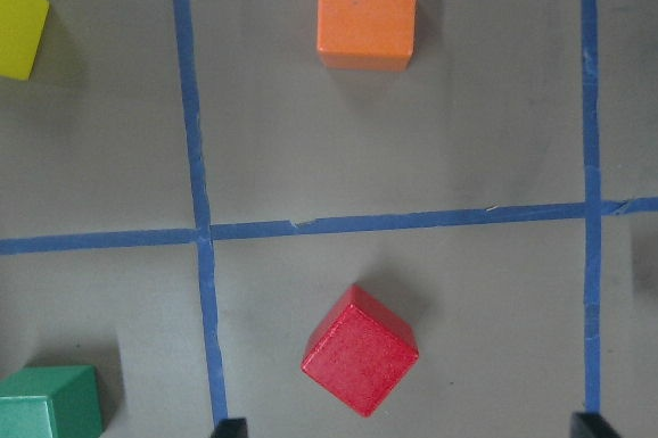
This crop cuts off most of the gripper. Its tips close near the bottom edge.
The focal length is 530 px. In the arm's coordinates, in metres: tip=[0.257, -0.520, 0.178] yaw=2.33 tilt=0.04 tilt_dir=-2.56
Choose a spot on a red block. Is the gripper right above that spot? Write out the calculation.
Red block: pixel (360, 353)
Where the gripper would land: (387, 320)
Error right in the picture ≈ -0.015 m
Error up in the picture ≈ -0.016 m
Picture right, in the arm's axes = (cos(yaw), sin(yaw)) = (cos(2.33), sin(2.33)) = (-0.688, 0.725)
Picture up, in the arm's axes = (-sin(yaw), cos(yaw)) = (-0.725, -0.688)
Move = error right · picture right + error up · picture up = -0.015 · (-0.688, 0.725) + (-0.016) · (-0.725, -0.688) = (0.022, 0.000) m
Target = tip + move = (0.257, -0.520) + (0.022, 0.000) = (0.279, -0.520) m
Length of the move = √(0.022² + 0.000²) = 0.022 m
Lined up (within 0.02 m)? 0.022 ≥ 0.02, so no
